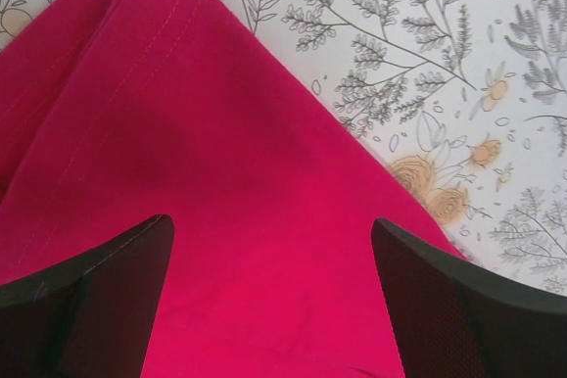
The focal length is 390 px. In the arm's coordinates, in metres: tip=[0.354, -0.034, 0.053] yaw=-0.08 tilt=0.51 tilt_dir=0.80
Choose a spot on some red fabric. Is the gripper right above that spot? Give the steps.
Red fabric: at (135, 106)
Going straight down, the gripper lands at: (244, 182)
Offset right in the image ≈ -0.041 m
Offset up in the image ≈ 0.042 m
Image right, in the arm's axes = (cos(yaw), sin(yaw)) = (cos(-0.08), sin(-0.08)) = (0.997, -0.080)
Image up, in the arm's axes = (-sin(yaw), cos(yaw)) = (0.080, 0.997)
Move = offset right · image right + offset up · image up = -0.041 · (0.997, -0.080) + 0.042 · (0.080, 0.997) = (-0.038, 0.045) m
Target = tip + move = (0.354, -0.034) + (-0.038, 0.045) = (0.316, 0.011) m
Distance to move = √((-0.038)² + 0.045²) = 0.059 m
Lined up (within 0.02 m)? 0.059 ≥ 0.02, so no
